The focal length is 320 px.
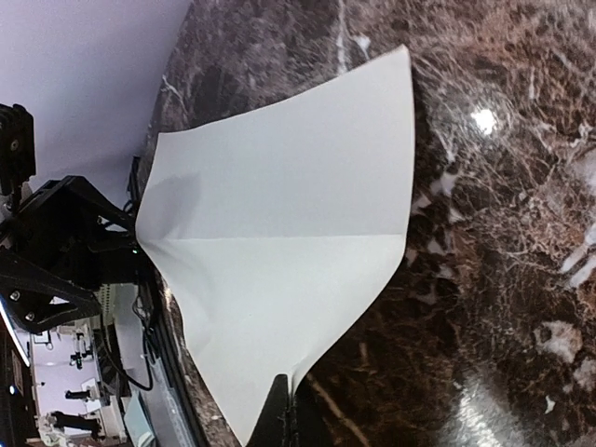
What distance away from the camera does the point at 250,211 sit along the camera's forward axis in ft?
0.59

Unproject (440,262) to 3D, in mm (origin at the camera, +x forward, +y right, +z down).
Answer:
(105, 54, 13)

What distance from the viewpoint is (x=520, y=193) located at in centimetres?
8.2

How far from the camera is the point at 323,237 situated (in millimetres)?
142

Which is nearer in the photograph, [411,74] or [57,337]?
[411,74]

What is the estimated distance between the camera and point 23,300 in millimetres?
159

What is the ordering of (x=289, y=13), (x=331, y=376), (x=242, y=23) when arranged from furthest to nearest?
(x=242, y=23) → (x=289, y=13) → (x=331, y=376)

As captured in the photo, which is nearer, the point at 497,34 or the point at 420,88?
the point at 497,34

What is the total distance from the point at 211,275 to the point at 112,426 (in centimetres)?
98.8

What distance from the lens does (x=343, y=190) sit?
0.444 ft

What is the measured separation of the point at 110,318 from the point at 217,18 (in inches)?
34.93

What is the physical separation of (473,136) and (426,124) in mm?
20

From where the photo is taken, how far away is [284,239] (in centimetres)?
15.9

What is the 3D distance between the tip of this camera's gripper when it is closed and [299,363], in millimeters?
55

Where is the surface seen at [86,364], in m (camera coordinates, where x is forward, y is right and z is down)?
(2.828, -2.265, 1.563)

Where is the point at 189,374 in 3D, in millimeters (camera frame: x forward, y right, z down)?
(305, -107, 161)

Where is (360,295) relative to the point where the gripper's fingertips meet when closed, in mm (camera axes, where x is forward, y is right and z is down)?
(34, 29, -22)

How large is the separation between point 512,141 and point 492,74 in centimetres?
2.5

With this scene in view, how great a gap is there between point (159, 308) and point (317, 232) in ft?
1.05

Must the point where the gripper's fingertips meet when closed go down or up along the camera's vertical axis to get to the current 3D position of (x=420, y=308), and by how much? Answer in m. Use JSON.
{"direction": "up", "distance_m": 0.020}

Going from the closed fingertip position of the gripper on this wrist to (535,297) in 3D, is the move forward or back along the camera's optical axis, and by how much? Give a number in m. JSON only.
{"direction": "back", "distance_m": 0.017}

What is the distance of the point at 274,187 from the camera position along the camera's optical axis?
168mm

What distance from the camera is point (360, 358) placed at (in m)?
0.13

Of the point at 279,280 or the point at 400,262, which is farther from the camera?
the point at 279,280

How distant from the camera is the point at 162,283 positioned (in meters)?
0.37

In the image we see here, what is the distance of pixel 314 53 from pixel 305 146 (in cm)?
5.5

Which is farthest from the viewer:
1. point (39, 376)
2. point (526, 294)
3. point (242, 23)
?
point (39, 376)
